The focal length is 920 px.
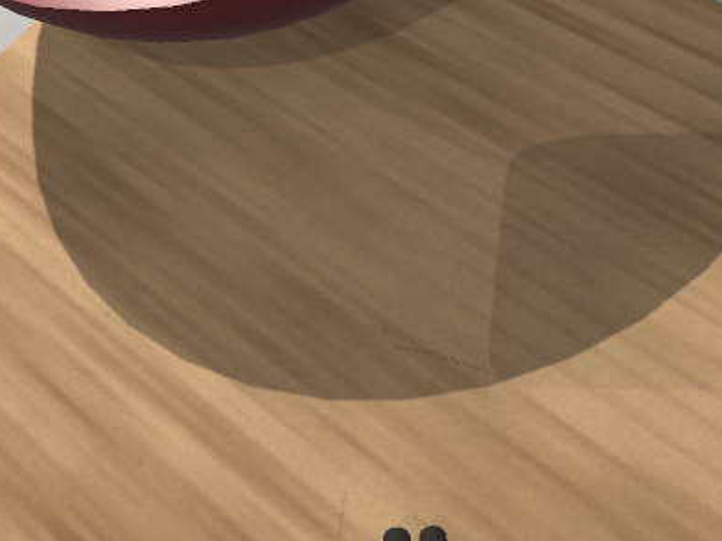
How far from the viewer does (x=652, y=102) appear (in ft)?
0.50

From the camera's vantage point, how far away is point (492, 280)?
0.14 meters

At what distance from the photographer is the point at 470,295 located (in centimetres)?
14.4

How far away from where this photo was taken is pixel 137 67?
183 millimetres

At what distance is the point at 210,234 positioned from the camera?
0.16 meters

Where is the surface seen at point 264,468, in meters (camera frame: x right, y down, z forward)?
(-0.015, 0.030, 0.139)

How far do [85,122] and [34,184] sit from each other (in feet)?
0.05

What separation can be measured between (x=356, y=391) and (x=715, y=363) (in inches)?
2.11

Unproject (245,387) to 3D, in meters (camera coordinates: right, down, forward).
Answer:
(-0.018, 0.018, 0.146)

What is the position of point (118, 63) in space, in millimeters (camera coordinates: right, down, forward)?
(-47, -40, 184)

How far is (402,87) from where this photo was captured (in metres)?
0.17

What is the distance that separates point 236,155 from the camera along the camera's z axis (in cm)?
16.8

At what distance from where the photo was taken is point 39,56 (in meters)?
0.19

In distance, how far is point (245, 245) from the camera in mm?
158
